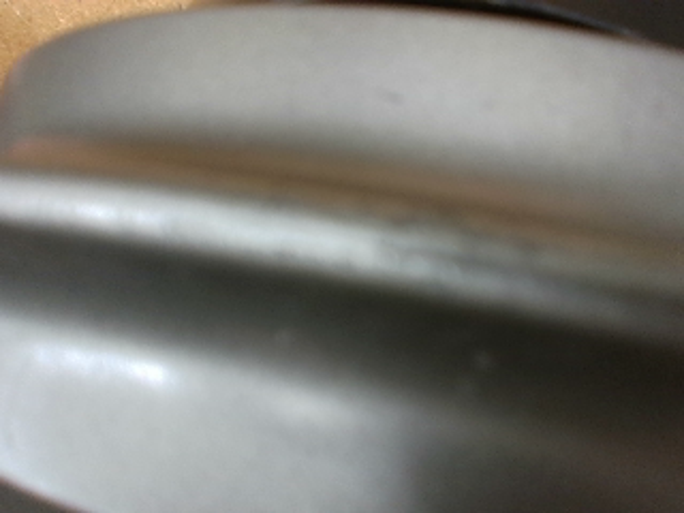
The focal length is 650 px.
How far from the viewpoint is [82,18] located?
488mm
